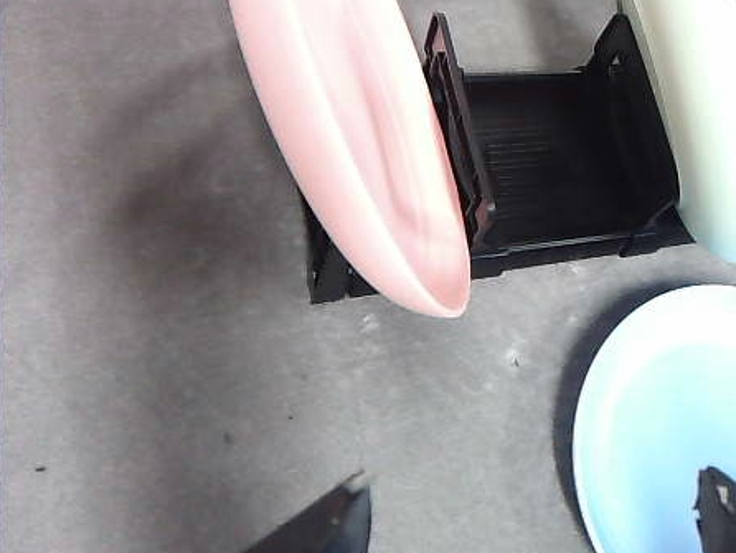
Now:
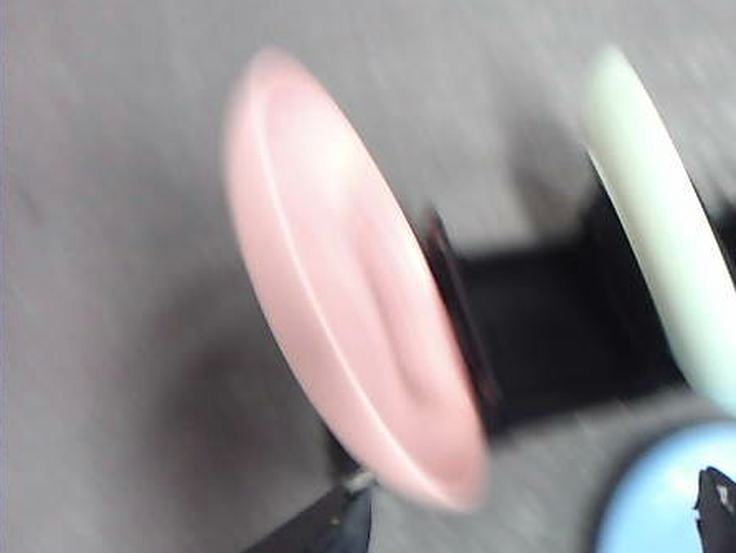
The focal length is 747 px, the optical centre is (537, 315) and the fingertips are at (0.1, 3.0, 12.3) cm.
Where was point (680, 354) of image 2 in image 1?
[691, 208]
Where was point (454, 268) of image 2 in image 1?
[458, 86]
